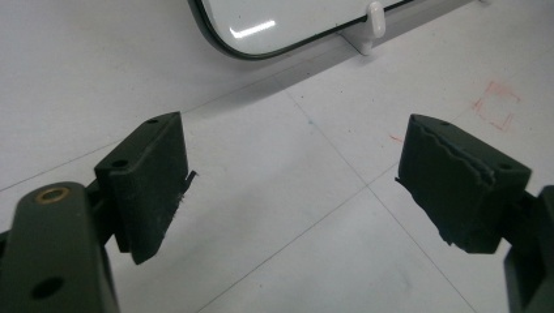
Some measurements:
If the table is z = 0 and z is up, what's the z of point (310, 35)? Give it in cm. 2.9 centimetres.
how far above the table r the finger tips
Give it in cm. 4.9 centimetres.
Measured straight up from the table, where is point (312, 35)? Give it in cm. 2.9 centimetres.
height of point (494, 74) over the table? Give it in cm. 0.0 centimetres.
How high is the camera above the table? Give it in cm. 13.9 centimetres.
